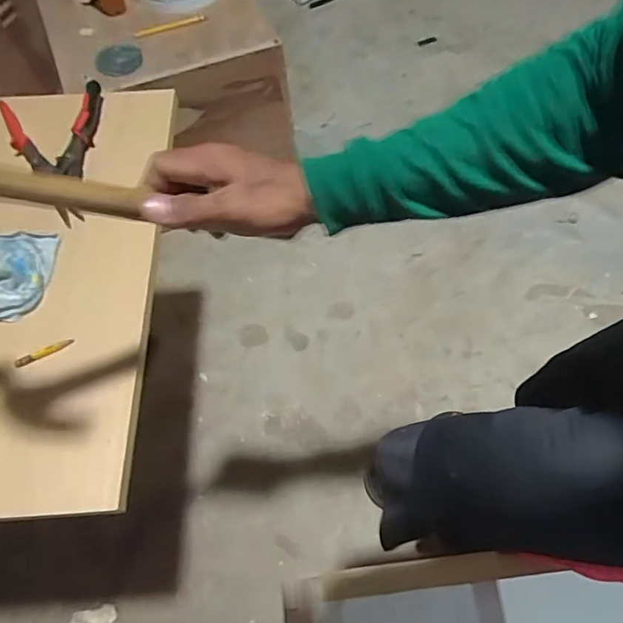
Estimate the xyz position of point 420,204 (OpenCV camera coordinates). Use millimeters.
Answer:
(88, -84, 401)

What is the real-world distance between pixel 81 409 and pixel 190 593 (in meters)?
0.707

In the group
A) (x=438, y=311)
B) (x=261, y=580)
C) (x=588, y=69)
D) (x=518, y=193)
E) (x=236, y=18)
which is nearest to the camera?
(x=588, y=69)

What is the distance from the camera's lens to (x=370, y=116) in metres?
1.763

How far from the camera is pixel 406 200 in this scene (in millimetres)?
395

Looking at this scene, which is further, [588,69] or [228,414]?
[228,414]

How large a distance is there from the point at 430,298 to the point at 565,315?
0.365 m

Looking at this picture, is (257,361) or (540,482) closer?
(540,482)

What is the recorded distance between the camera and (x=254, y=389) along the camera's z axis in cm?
124.4

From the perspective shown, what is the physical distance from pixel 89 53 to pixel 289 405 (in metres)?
0.893

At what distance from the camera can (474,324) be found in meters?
1.312

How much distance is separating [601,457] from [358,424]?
87.0 cm

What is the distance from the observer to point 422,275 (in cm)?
138.0

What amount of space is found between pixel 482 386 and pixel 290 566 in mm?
615

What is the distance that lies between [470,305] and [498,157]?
3.356ft

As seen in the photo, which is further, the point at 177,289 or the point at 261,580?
the point at 177,289

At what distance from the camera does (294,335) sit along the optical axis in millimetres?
1307

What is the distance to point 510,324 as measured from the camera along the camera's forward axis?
4.251ft

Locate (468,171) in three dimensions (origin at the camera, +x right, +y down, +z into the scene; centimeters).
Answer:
(12.0, -10.4, 37.5)

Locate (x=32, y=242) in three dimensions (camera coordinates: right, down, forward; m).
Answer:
(-0.338, -0.081, 0.659)

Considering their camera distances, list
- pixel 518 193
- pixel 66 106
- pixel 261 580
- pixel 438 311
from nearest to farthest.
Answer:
pixel 518 193, pixel 66 106, pixel 261 580, pixel 438 311

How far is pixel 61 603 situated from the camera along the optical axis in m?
1.044

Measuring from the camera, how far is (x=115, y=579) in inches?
41.89
